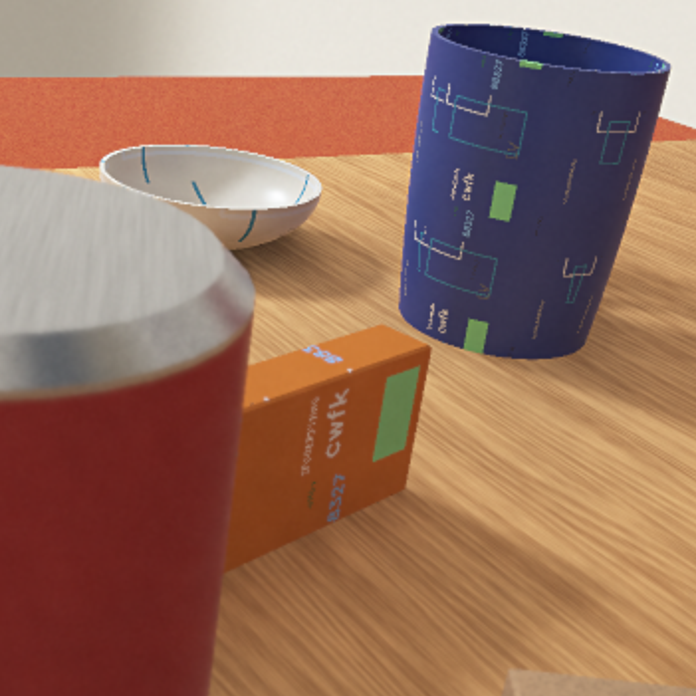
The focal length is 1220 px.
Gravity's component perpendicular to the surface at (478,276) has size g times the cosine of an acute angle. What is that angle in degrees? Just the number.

86

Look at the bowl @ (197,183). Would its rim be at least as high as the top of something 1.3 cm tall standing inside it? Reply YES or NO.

YES

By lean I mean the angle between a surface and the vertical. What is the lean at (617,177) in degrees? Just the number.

2

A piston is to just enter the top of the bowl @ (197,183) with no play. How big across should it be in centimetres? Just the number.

9.1

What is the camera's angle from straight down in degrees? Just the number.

67

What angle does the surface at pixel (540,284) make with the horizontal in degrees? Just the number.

86

